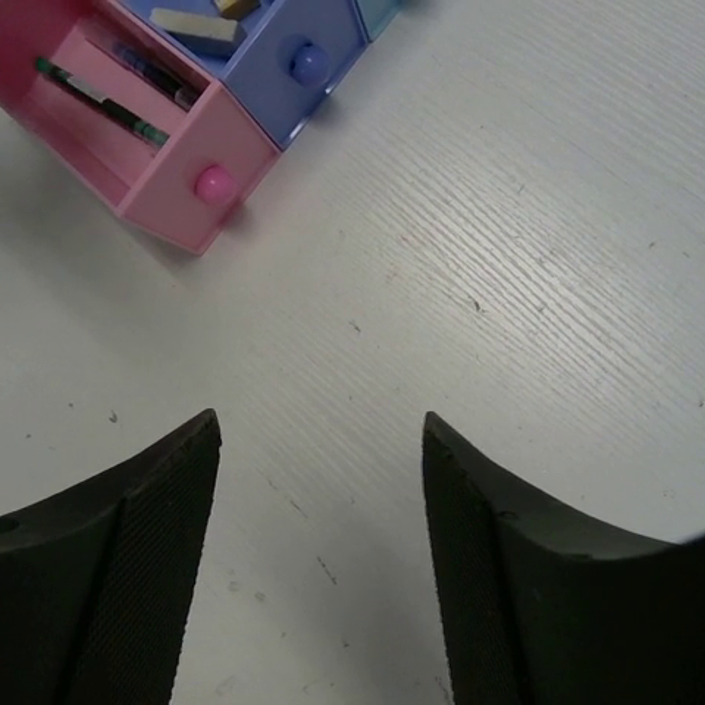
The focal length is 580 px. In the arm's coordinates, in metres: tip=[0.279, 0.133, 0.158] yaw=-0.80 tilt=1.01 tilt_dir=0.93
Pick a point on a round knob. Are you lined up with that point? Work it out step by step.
Round knob: at (312, 62)
Spot straight below the gripper: (402, 423)
Error right in the image: about -0.035 m
Error up in the image: about 0.169 m
Image right, in the arm's axes = (cos(yaw), sin(yaw)) = (cos(-0.80), sin(-0.80)) = (0.697, -0.717)
Image up, in the arm's axes = (-sin(yaw), cos(yaw)) = (0.717, 0.697)
Move = error right * image right + error up * image up = -0.035 * (0.697, -0.717) + 0.169 * (0.717, 0.697) = (0.097, 0.143) m
Goal = tip + move = (0.279, 0.133) + (0.097, 0.143) = (0.376, 0.276) m
Distance to move = sqrt(0.097^2 + 0.143^2) = 0.173 m
Lined up (within 0.02 m)? 0.173 >= 0.02, so no
